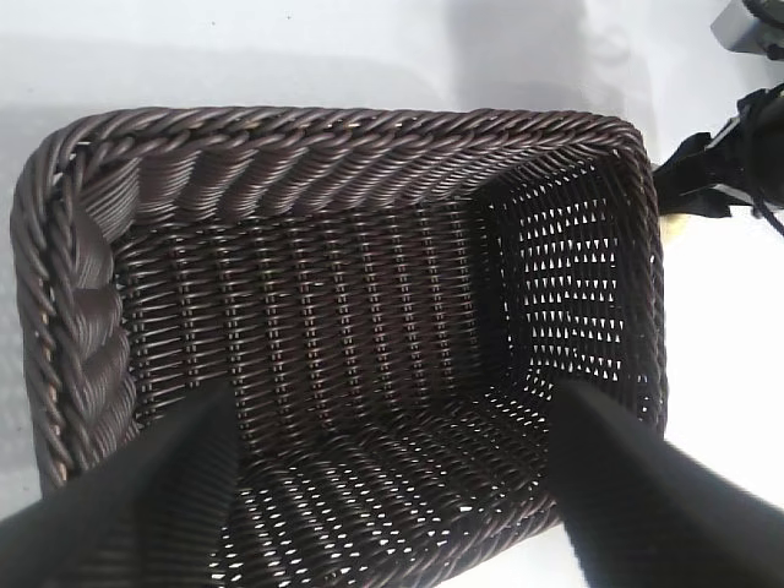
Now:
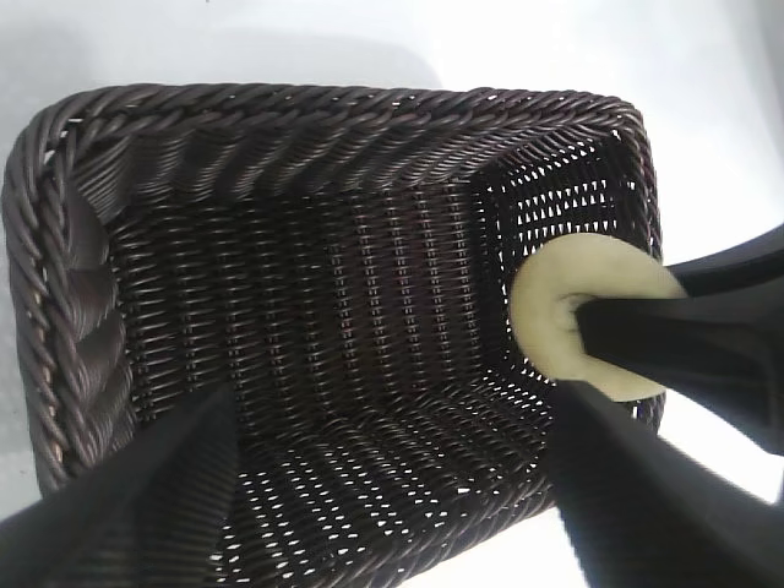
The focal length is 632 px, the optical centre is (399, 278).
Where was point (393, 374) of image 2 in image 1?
[395, 391]
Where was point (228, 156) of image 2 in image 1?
[233, 176]
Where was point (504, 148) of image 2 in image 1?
[505, 167]
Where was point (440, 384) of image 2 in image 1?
[442, 400]
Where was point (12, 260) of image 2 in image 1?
[20, 281]
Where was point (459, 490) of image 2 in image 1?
[462, 508]
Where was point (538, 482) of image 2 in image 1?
[541, 500]
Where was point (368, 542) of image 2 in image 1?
[370, 561]
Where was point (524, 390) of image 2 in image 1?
[527, 407]
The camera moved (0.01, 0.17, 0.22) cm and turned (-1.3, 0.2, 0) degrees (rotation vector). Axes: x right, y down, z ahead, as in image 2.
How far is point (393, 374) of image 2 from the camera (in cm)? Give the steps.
In image 1: (395, 391)
Lens distortion: small
With the camera's turn undone = (395, 391) rotated by (1.3, -0.2, 0) degrees = (393, 376)
Disparity in y = 376 - 374 = 2 px, too small to triangulate
Depth: about 35.1 cm
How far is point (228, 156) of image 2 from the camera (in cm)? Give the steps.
In image 1: (233, 176)
Lens distortion: small
With the camera's turn undone = (233, 176) rotated by (1.3, -0.2, 0) degrees = (230, 161)
Disparity in y = 161 - 156 = 5 px, too small to triangulate
Depth: about 22.8 cm
